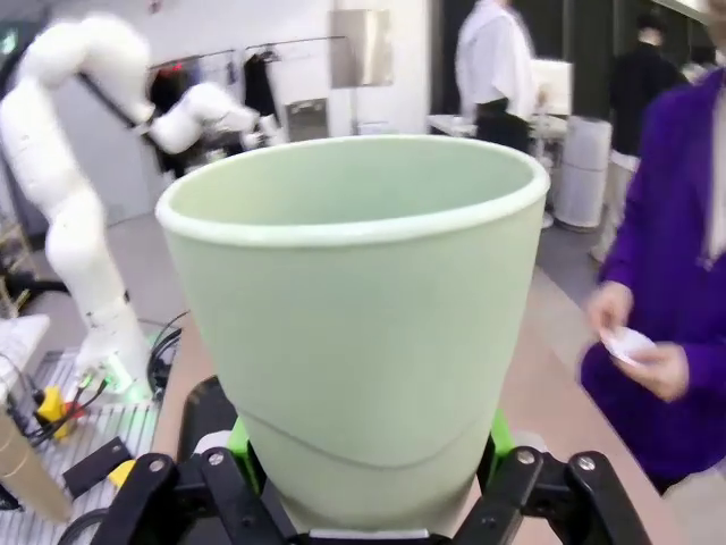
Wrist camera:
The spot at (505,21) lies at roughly 1675mm from the camera.
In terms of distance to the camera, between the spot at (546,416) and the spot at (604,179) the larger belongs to the spot at (604,179).
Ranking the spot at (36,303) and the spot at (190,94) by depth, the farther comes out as the spot at (36,303).
